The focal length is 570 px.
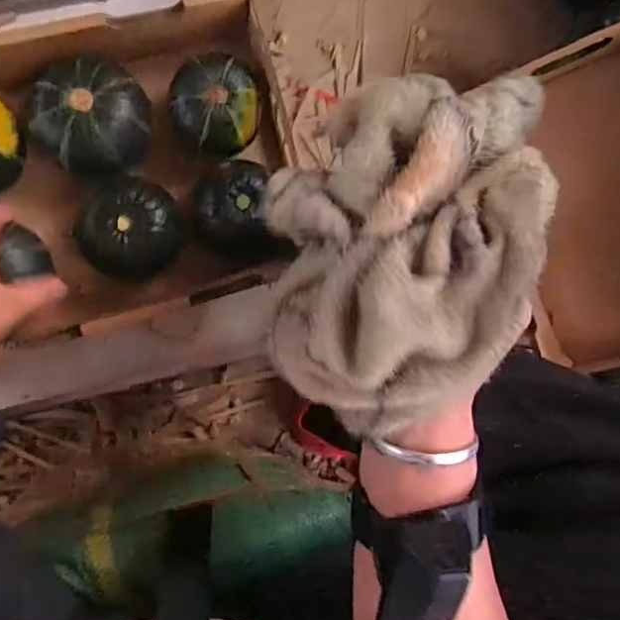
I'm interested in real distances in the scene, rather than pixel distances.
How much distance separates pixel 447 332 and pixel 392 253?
4.0 centimetres

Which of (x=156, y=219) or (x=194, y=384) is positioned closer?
(x=156, y=219)

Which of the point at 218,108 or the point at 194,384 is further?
the point at 194,384

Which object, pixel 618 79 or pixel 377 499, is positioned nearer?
pixel 377 499

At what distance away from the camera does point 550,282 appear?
0.774 metres

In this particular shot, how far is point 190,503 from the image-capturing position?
0.460m

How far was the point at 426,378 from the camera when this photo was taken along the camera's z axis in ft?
0.789

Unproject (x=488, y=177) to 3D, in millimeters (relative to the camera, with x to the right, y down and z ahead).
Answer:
(79, -58, 250)

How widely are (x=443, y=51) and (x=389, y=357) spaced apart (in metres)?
0.508

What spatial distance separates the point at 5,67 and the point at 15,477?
39.7 centimetres

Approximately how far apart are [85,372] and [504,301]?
39.0cm

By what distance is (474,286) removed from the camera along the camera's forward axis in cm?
23.6

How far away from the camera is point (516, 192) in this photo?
0.772 ft

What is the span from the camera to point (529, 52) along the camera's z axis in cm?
61.7

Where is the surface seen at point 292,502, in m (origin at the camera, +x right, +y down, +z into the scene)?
(-0.014, 0.157, 0.461)

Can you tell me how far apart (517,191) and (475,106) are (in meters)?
0.048

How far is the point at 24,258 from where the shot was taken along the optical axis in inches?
17.17

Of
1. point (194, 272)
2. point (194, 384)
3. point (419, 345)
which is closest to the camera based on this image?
point (419, 345)

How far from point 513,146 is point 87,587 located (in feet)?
1.345

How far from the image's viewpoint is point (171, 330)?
50.2 cm

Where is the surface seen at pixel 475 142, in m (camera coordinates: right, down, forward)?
(0.073, -0.074, 0.250)

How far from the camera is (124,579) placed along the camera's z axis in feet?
1.353

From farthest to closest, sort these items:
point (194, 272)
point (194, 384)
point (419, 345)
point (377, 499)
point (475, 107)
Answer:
1. point (194, 384)
2. point (194, 272)
3. point (377, 499)
4. point (475, 107)
5. point (419, 345)
